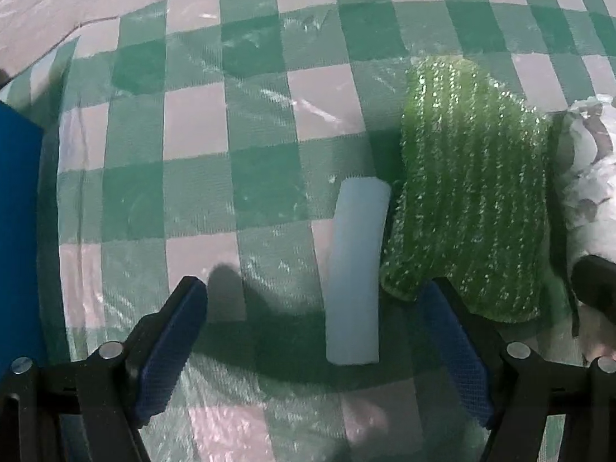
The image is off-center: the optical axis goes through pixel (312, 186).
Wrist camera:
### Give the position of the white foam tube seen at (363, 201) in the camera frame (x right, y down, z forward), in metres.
0.018, 0.005, 0.124

